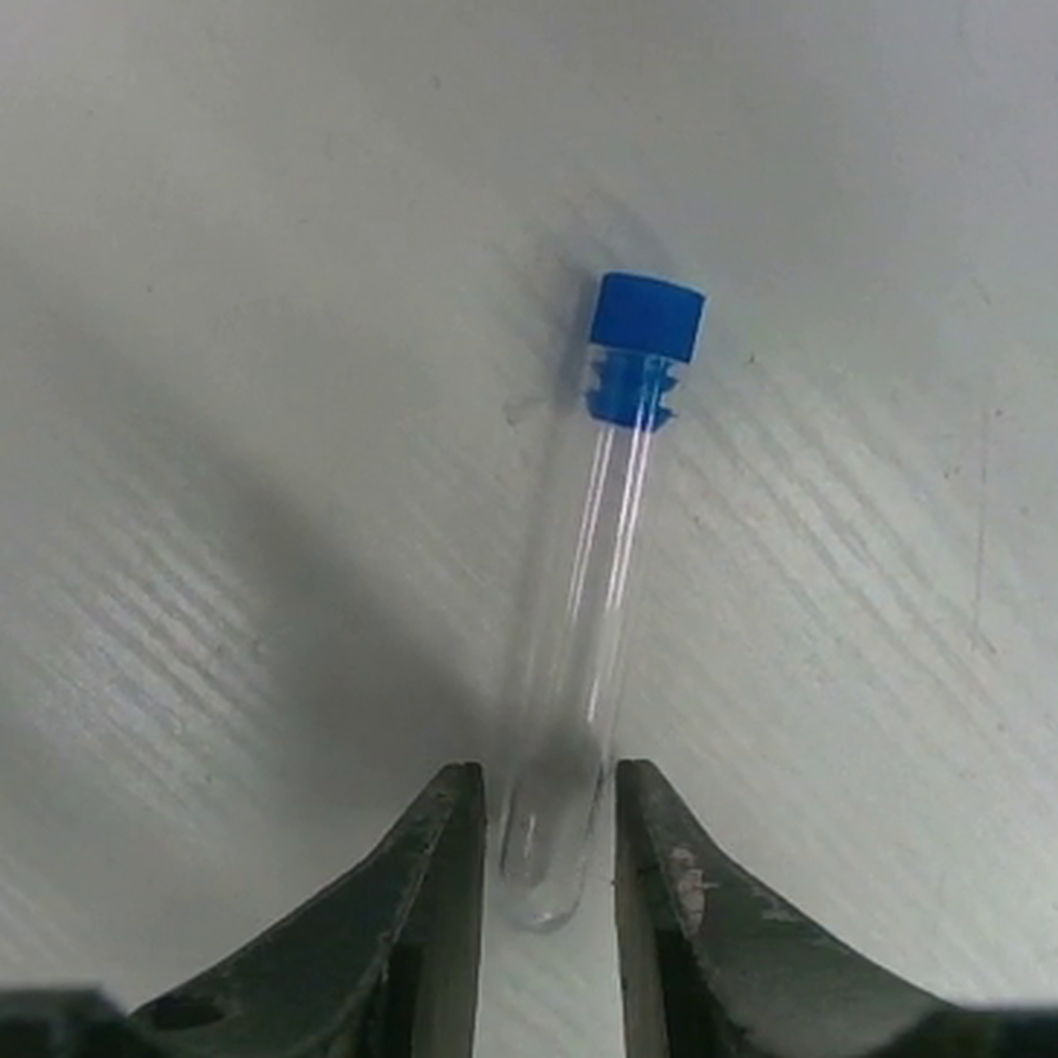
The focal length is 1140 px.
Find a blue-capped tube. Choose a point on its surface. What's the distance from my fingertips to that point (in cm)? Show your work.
Where the fingertips would meet: at (544, 784), depth ~ 14.9 cm
Blue-capped tube: at (644, 328), depth ~ 13.3 cm
Ahead = object depth - fingertip depth = 13.3 - 14.9 = -1.6 cm
Right of the fingertips ~ 1.2 cm
Down from the fingertips ~ -5.5 cm
Straight-line distance = sqrt(ahead**2 + right**2 + down**2) = sqrt((-1.6)**2 + 1.2**2 + (-5.5)**2) = 5.9 cm
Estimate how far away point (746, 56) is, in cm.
13.7
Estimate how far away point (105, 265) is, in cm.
13.2
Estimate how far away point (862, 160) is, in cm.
14.2
